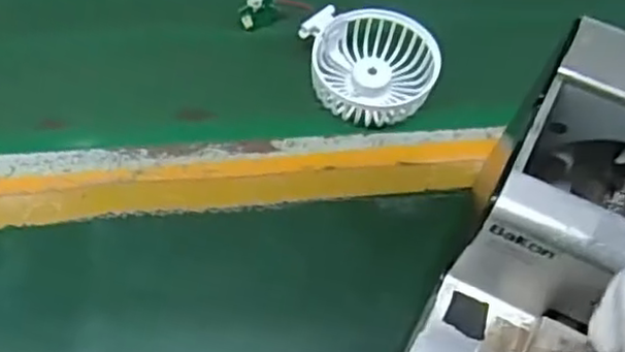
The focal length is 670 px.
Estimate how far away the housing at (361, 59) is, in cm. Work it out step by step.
Endpoints: (310, 66), (441, 66)
True span ≈ 9.5 cm
Span in the image = 441 - 310 = 131 px
Distance = focal length · true span / span in the image = 670 · 9.5 / 131 = 48.6 cm
